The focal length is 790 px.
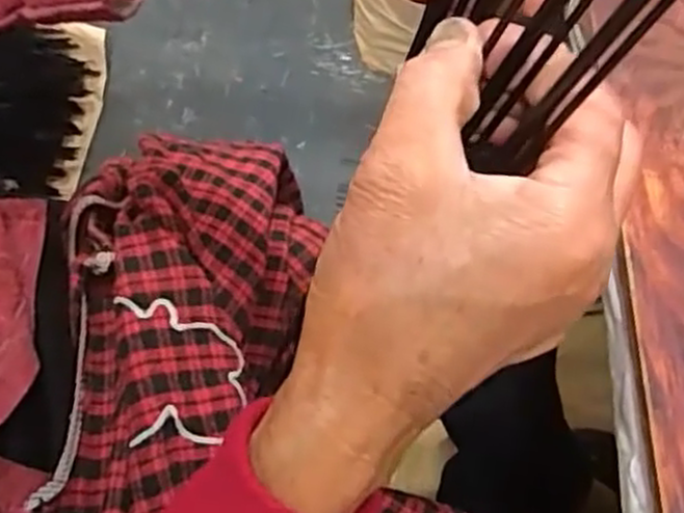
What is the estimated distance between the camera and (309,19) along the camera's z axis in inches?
51.23

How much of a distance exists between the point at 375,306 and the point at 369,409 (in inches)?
1.07

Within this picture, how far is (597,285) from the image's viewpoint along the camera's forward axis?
8.55 inches

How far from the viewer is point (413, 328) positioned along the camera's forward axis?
200 mm

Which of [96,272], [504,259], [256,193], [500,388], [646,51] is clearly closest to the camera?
[504,259]

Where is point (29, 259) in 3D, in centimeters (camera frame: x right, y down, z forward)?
(-16.9, 0.1, 44.1)

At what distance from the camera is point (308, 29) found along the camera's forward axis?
1.291m

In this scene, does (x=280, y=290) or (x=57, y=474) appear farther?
(x=280, y=290)

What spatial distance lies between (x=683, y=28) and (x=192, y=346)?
0.298 metres

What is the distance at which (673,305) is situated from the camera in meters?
0.336

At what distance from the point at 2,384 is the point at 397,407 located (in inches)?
10.11

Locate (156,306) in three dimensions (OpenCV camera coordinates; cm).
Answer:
(-9.7, 2.6, 42.4)

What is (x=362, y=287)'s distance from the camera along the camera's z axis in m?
0.203

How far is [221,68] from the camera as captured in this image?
1.267 m

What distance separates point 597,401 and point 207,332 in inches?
29.68

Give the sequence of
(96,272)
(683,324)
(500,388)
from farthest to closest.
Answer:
(500,388)
(96,272)
(683,324)

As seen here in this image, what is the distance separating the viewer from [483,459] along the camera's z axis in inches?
35.65

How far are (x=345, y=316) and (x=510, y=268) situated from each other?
1.74 inches

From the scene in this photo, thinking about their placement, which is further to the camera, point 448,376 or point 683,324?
point 683,324

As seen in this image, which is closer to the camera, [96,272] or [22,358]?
[22,358]

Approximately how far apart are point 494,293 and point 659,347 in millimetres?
162

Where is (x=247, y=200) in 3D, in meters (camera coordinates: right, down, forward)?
(-0.059, -0.036, 0.507)

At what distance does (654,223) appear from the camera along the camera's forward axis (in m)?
0.347
